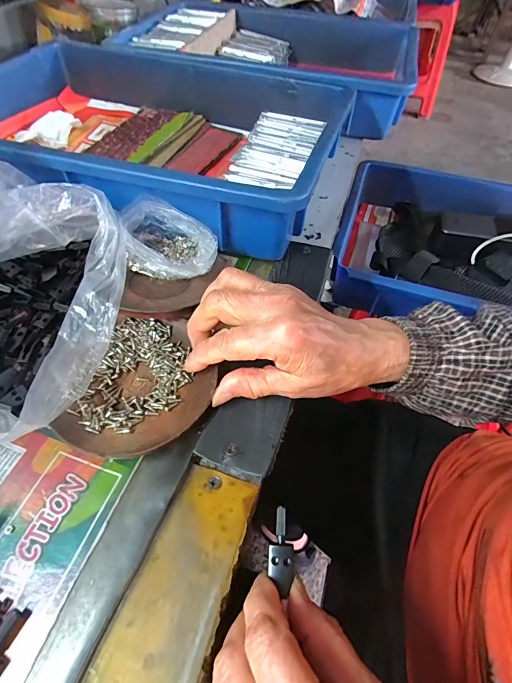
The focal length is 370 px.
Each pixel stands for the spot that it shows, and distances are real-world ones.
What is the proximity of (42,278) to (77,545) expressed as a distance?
215 mm

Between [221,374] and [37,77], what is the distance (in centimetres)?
53.1

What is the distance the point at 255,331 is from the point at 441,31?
2.45 metres

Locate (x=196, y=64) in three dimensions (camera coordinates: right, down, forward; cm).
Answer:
(-8.0, -37.0, 48.1)

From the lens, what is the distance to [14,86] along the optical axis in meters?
0.47

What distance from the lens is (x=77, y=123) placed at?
19.19 inches

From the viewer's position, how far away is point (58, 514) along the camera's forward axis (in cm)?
21.9

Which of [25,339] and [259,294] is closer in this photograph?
[259,294]

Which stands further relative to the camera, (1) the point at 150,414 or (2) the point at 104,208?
(2) the point at 104,208

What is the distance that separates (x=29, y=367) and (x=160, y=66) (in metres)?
0.46

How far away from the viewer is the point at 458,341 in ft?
0.86

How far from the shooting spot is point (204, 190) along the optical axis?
0.946 feet

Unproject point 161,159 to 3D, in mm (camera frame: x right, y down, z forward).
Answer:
(-113, -219, 436)

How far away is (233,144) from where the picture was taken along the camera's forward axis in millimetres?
476

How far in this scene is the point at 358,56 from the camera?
684mm

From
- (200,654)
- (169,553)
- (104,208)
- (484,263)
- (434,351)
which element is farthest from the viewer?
(484,263)

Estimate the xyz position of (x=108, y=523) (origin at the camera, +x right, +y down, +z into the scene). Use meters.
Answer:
(-0.085, 0.104, 0.216)

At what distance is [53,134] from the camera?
0.46m

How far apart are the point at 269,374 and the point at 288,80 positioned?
0.42 m

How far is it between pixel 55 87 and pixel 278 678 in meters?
0.70

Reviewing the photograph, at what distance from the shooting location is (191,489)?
0.23 m

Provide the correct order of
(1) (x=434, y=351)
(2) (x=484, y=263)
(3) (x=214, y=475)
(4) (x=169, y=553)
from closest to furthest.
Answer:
(4) (x=169, y=553) < (3) (x=214, y=475) < (1) (x=434, y=351) < (2) (x=484, y=263)

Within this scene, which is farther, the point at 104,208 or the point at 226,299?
the point at 104,208
